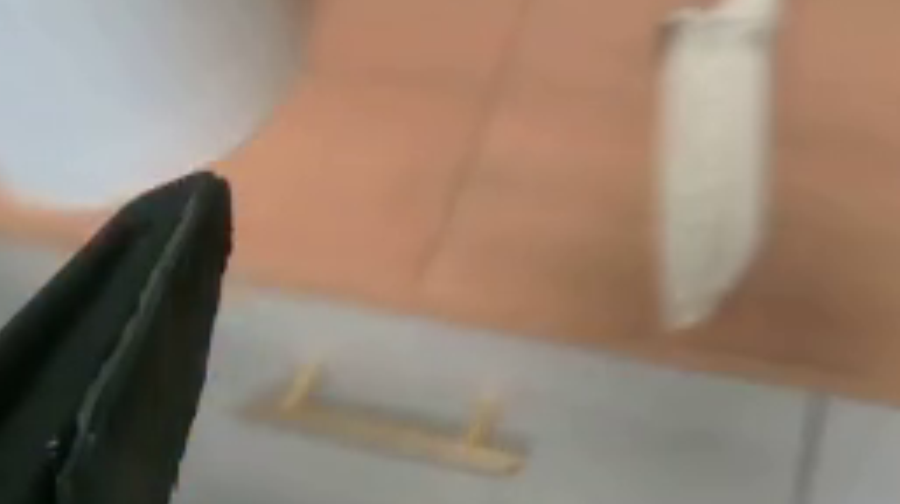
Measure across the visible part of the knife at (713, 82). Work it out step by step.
Real size ≈ 4.6 cm
Edges: (661, 76), (772, 89)
Size in the image = √((772 − 661)² + (89 − 76)²) = 112 px
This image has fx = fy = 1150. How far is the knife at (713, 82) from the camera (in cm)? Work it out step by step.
Distance from the camera = focal length × real size / size in the image = 1150 × 4.6 / 112 = 47.2 cm
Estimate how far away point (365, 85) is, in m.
0.501
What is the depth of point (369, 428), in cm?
58.3
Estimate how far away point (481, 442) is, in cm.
57.0
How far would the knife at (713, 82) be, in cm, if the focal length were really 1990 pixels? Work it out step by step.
Distance from the camera = focal length × real size / size in the image = 1990 × 4.6 / 112 = 81.7 cm
